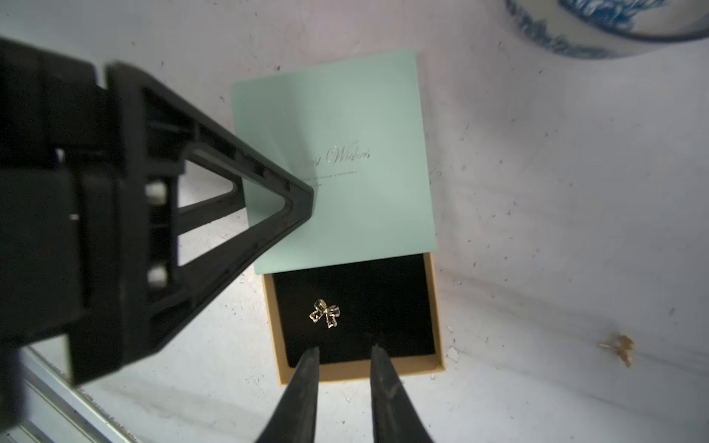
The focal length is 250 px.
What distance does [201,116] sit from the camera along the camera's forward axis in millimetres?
67

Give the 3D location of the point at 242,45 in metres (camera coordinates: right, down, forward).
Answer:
(-0.068, -0.107, 0.162)

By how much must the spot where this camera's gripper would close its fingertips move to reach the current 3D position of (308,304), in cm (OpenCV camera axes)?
(-2.4, -0.2, 6.0)

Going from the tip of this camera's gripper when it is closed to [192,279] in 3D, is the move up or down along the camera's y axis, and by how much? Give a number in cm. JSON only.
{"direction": "up", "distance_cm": 3.4}

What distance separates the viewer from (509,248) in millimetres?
153

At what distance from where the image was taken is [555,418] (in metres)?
0.153

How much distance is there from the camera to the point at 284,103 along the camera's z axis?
0.126 metres

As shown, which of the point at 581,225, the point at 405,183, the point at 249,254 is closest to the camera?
the point at 249,254

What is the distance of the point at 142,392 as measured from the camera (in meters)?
0.171

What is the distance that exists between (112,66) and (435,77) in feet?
0.508

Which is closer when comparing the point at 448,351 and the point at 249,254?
the point at 249,254

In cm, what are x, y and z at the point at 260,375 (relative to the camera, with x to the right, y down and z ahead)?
(-5.8, 9.6, 16.6)

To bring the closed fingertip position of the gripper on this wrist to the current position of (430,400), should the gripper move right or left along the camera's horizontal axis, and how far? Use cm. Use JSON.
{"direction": "right", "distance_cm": 5.2}

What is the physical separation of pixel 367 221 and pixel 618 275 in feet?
0.517

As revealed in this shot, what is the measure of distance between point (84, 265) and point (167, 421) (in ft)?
0.592

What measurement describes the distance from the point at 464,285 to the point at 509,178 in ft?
0.221

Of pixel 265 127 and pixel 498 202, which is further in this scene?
pixel 498 202

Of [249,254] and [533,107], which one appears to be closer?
[249,254]

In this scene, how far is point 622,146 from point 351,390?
0.217m

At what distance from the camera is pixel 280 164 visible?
12.6 centimetres

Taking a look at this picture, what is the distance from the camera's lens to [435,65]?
15.4cm

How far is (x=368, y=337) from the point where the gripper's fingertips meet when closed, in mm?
63

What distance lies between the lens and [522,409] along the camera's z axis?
15.4cm

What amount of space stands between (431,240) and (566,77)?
5.14 inches

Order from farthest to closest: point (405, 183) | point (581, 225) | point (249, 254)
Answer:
point (581, 225) → point (405, 183) → point (249, 254)

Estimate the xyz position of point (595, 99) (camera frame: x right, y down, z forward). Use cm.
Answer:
(14.9, -6.8, 14.8)

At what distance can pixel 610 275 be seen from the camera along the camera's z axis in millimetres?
149
